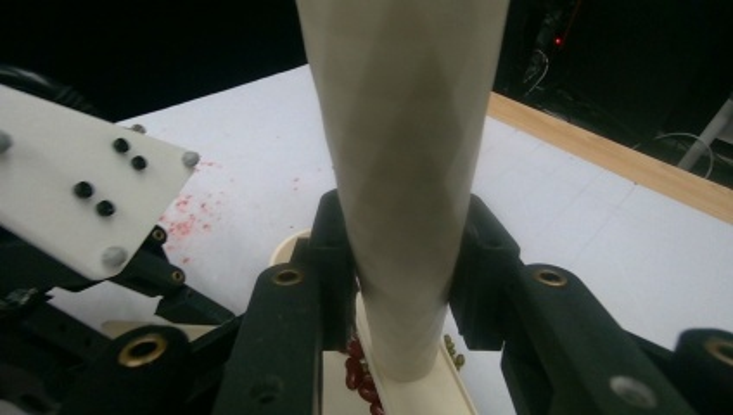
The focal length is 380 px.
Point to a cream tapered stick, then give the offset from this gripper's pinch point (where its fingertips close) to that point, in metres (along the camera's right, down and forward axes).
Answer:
[407, 156], offset (-0.003, -0.014, -0.057)

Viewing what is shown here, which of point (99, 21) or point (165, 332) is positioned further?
point (99, 21)

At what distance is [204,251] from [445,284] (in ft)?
0.716

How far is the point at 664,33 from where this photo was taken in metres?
1.331

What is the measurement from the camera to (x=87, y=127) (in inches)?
4.17

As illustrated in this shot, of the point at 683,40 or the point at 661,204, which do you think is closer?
the point at 661,204

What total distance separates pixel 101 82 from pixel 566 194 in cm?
105.2

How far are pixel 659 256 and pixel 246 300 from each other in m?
0.294

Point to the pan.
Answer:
[433, 393]

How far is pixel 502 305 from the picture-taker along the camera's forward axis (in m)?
0.079

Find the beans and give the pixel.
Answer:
(356, 370)

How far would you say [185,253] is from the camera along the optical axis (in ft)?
0.845

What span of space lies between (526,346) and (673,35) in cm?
173.8

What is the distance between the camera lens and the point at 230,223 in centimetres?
28.0

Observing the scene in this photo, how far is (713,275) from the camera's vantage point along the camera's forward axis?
0.264 m

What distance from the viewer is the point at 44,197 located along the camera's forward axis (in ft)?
0.295

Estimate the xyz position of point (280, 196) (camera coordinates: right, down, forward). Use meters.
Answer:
(-0.069, -0.009, 0.306)

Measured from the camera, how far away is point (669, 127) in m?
1.401

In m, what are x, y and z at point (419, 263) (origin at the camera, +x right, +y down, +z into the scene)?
(0.011, 0.011, 0.074)
